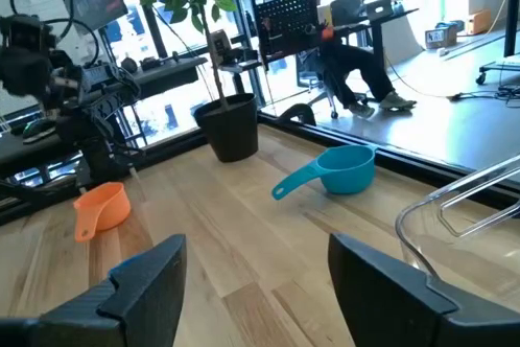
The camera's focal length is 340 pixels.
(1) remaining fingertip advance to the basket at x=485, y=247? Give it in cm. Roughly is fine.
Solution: 16 cm
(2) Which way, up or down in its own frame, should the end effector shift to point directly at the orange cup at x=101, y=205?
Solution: down
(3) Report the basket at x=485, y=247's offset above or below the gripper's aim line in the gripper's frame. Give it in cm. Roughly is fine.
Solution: down: 9 cm
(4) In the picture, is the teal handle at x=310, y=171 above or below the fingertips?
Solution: above
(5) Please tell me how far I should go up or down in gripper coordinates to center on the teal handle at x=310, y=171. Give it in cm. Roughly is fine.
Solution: down: 7 cm
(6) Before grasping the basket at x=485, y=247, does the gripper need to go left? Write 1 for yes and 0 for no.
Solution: 0
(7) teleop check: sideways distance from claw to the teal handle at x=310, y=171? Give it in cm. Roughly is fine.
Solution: right: 9 cm
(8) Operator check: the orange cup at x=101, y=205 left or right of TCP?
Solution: left
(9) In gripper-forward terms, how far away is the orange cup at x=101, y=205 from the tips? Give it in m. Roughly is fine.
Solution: 0.37 m
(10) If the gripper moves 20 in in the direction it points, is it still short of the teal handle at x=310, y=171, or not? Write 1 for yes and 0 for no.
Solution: 0
